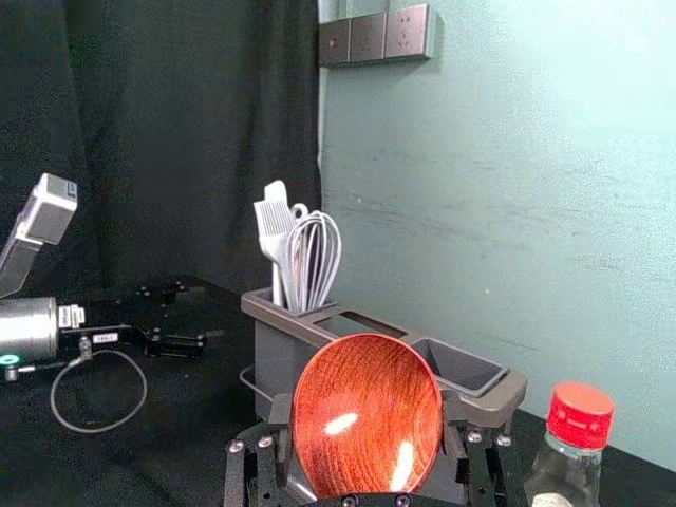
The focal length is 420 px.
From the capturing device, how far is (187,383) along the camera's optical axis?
1.674 ft

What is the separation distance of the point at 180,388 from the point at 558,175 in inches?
25.94

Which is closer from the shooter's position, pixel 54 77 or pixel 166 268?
pixel 54 77

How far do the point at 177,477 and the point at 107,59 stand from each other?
2.261 ft

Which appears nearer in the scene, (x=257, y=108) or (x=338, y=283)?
(x=257, y=108)

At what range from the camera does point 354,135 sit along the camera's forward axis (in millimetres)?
925

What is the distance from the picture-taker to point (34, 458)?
380 millimetres

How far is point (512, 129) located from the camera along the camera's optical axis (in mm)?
720

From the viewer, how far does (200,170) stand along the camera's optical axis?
85.7 centimetres

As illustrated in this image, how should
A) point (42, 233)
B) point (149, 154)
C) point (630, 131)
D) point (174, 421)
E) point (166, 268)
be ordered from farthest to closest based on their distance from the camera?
point (166, 268), point (149, 154), point (630, 131), point (174, 421), point (42, 233)

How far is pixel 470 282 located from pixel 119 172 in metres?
0.702

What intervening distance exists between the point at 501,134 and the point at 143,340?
0.653 meters

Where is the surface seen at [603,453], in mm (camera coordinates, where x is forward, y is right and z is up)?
(435, 281, -211)

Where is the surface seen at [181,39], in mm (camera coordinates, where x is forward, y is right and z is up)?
(769, -291, 401)

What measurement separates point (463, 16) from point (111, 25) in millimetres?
613

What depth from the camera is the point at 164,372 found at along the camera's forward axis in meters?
0.532

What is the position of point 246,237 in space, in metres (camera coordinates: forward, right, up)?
(0.959, -0.208, 0.040)

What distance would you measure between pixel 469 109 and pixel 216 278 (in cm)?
63.8

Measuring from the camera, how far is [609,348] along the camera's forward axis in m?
0.686

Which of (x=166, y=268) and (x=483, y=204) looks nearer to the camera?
(x=483, y=204)

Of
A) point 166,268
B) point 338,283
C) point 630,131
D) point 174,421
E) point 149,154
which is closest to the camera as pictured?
point 174,421

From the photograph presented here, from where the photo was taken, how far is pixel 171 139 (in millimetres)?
810

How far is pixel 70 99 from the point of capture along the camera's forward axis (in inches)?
27.22
